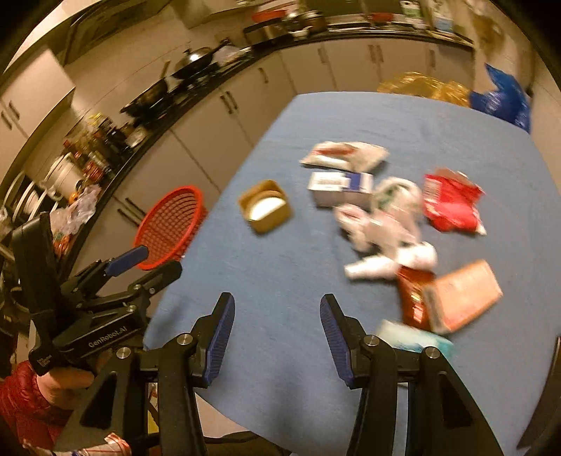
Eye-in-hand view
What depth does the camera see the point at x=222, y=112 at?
around 100.7 centimetres

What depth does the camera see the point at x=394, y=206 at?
around 19.0 centimetres

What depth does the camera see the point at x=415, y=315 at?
around 16.0 centimetres

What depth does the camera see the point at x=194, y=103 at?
around 84.1 centimetres

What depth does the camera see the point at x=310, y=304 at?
around 23.2 centimetres

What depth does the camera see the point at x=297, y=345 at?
around 21.2 centimetres

